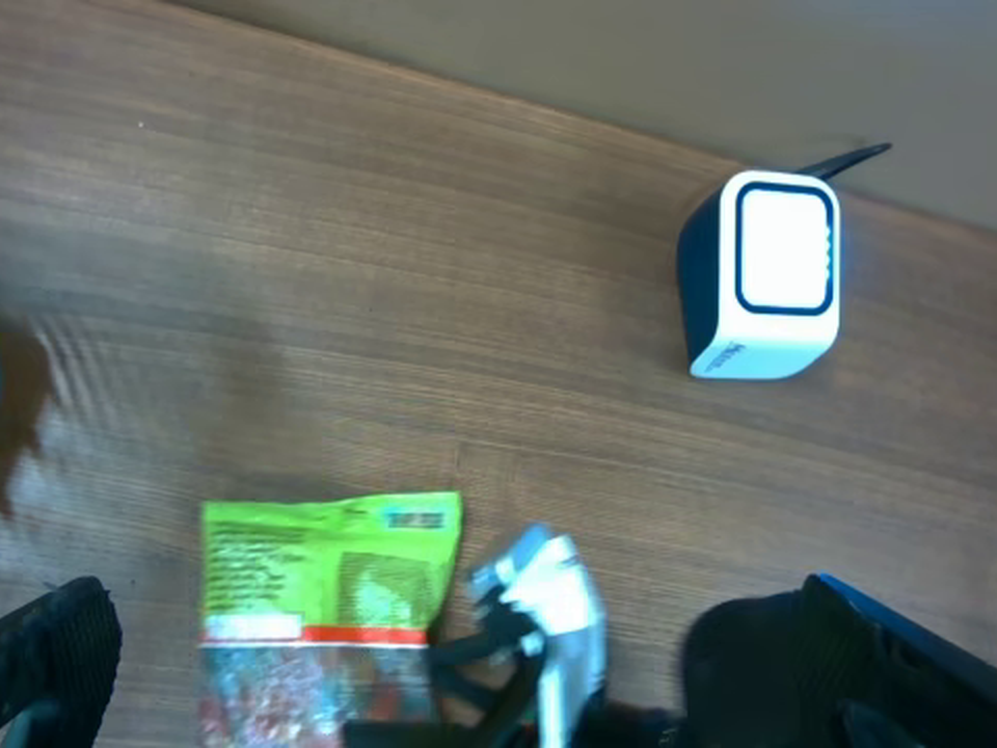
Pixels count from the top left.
fingertip plane to the white barcode scanner:
353 mm
the green snack bag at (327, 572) offset left or right of the jaws:
left by 67 mm
the white barcode scanner lateral side vs the fingertips:
right
the green snack bag depth along approach from the gripper tips:
207 mm
